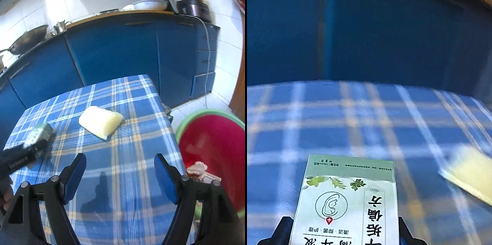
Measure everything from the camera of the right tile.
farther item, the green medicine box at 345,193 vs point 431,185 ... point 431,185
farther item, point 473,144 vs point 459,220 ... point 473,144
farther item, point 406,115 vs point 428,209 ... point 406,115
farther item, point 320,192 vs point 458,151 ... point 458,151
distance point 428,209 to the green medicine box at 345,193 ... 8.4 centimetres
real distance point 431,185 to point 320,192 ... 11.0 centimetres
